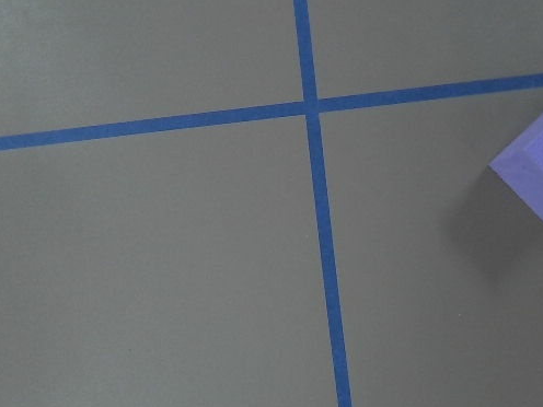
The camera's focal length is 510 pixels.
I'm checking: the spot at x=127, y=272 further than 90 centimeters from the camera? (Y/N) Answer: N.
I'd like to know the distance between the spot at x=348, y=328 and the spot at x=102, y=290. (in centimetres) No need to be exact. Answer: About 18 centimeters.
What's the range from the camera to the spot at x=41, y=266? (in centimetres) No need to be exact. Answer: About 38 centimeters.
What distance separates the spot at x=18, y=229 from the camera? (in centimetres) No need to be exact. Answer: About 38 centimeters.
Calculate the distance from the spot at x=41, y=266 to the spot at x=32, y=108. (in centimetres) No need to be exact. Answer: About 12 centimeters.
